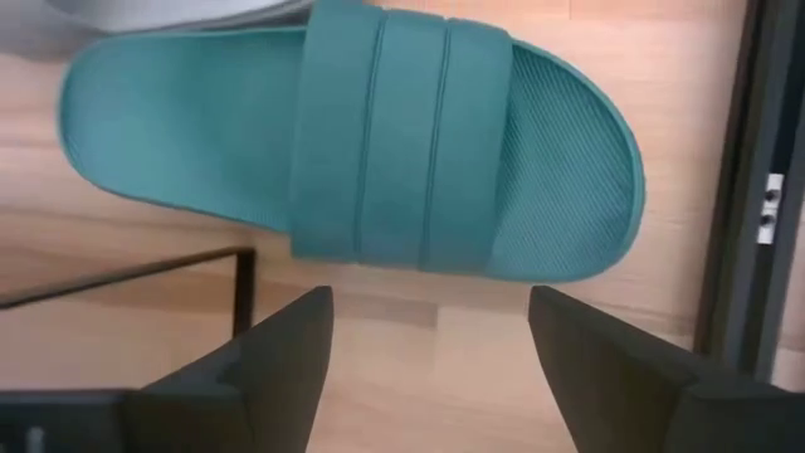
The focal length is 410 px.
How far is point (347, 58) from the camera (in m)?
0.141
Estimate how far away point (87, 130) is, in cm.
19.0
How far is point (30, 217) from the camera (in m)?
0.243
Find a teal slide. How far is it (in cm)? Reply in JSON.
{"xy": [381, 132], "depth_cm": 14.2}
